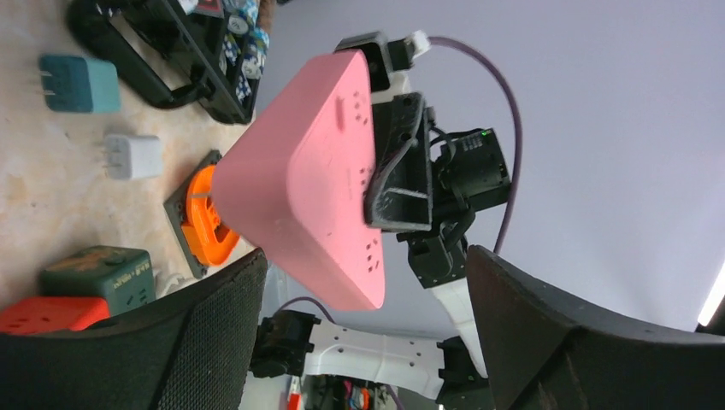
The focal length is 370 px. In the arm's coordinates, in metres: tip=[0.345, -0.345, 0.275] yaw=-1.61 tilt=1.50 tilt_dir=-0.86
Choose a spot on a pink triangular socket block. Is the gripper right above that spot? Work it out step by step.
Pink triangular socket block: at (293, 172)
Spot straight below the gripper: (325, 251)
Error right in the image ≈ -0.020 m
Error up in the image ≈ 0.033 m
Image right, in the arm's axes = (cos(yaw), sin(yaw)) = (cos(-1.61), sin(-1.61)) = (-0.039, -0.999)
Image up, in the arm's axes = (-sin(yaw), cos(yaw)) = (0.999, -0.039)
Move = error right * image right + error up * image up = -0.020 * (-0.039, -0.999) + 0.033 * (0.999, -0.039) = (0.034, 0.019) m
New position = tip + move = (0.345, -0.345) + (0.034, 0.019) = (0.379, -0.326) m
Length of the move = sqrt(0.034^2 + 0.019^2) = 0.039 m
Lined up (within 0.02 m)? 0.039 >= 0.02, so no
